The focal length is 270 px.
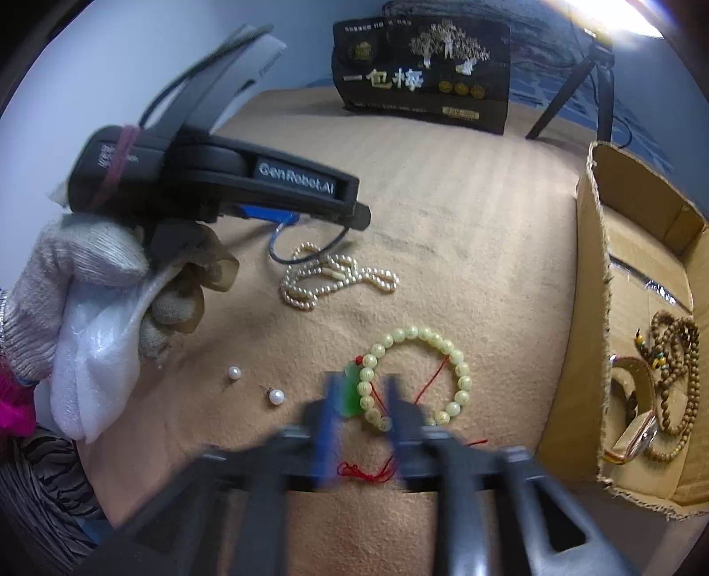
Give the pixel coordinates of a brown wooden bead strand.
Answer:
(678,385)

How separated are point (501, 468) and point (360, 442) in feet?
0.269

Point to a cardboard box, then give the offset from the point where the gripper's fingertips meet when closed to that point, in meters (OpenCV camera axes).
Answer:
[589,310], offset (0.114, -0.036, -0.030)

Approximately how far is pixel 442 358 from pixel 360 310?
5.8 centimetres

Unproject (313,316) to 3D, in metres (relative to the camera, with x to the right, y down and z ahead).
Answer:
(-0.027, 0.005, 0.171)

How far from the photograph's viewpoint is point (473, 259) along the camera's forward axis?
6.70 inches

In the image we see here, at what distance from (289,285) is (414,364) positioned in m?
0.099

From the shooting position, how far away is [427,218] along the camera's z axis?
19.5 centimetres

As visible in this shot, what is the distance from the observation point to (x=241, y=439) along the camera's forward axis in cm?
14.0

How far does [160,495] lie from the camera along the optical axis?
45 millimetres

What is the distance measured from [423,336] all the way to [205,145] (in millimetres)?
139

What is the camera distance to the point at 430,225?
191 millimetres

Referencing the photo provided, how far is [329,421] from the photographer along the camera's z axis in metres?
0.088

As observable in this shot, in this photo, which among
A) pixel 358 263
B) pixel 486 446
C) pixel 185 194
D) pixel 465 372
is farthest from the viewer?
pixel 358 263

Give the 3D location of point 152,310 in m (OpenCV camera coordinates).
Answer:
(-0.101, 0.001, 0.107)

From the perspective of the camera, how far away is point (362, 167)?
24.5 cm

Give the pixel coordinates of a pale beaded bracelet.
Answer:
(421, 376)

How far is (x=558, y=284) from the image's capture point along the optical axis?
0.486 feet

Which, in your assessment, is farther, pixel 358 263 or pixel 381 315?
pixel 358 263

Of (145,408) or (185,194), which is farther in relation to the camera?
(145,408)
